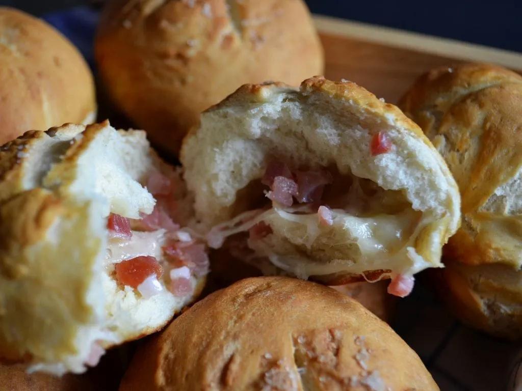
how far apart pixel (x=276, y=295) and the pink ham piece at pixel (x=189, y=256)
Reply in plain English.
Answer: Going straight from pixel (x=276, y=295) to the pink ham piece at pixel (x=189, y=256) covers 3.2 cm.
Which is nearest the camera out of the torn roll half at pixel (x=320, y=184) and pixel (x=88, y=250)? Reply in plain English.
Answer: Comparing the torn roll half at pixel (x=320, y=184) with pixel (x=88, y=250), the nearer to the camera is pixel (x=88, y=250).
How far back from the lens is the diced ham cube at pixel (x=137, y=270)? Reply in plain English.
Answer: Along the camera's viewing axis, the diced ham cube at pixel (x=137, y=270) is 21.6 cm out.
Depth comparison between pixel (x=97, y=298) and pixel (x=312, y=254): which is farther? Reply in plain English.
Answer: Of the pair pixel (x=97, y=298) and pixel (x=312, y=254), the one farther out is pixel (x=312, y=254).
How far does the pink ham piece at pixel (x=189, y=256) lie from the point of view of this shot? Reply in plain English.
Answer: The camera is separated from the pink ham piece at pixel (x=189, y=256) by 23.5 cm.
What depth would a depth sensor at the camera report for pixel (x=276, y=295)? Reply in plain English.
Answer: From where the picture was taken, pixel (x=276, y=295) is about 21.4 cm away.
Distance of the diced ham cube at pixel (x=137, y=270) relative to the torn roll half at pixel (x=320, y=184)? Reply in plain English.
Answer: The diced ham cube at pixel (x=137, y=270) lies at a distance from the torn roll half at pixel (x=320, y=184) of about 5.6 cm.
